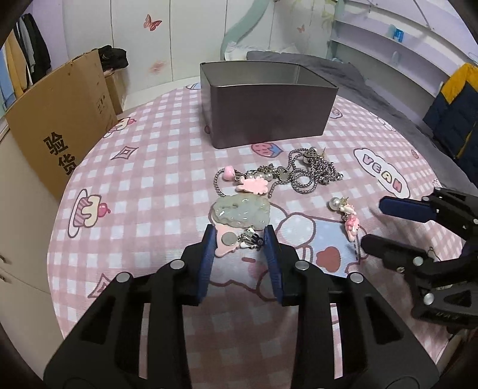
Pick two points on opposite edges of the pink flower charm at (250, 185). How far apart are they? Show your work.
Actual span ~ 2.4 cm
Endpoints: (237, 185), (266, 185)
Span in the image = 266 - 237 = 29 px
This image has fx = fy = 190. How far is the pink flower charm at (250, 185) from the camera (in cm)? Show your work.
Distance from the camera = focal length * actual span / span in the image = 190 * 2.4 / 29 = 15.7 cm
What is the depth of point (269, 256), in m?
0.10
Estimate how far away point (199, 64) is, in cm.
113.4
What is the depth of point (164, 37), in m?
0.86
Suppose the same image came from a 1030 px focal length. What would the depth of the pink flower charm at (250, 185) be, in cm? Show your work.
Distance from the camera = focal length * actual span / span in the image = 1030 * 2.4 / 29 = 85.2 cm
